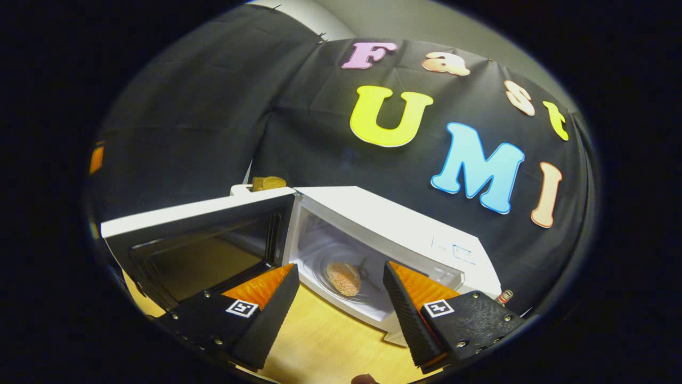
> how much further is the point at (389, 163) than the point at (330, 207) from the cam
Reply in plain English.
From the viewpoint, the point at (389, 163) is farther than the point at (330, 207) by approximately 36.7 cm.
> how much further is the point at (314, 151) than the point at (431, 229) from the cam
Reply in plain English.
From the viewpoint, the point at (314, 151) is farther than the point at (431, 229) by approximately 45.9 cm.
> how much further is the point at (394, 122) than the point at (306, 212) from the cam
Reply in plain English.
From the viewpoint, the point at (394, 122) is farther than the point at (306, 212) by approximately 29.2 cm.
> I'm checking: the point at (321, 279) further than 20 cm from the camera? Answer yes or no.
Yes
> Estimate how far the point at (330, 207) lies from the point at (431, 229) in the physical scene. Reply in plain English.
The 3D distance between the point at (431, 229) and the point at (330, 207) comes to 22.5 cm.
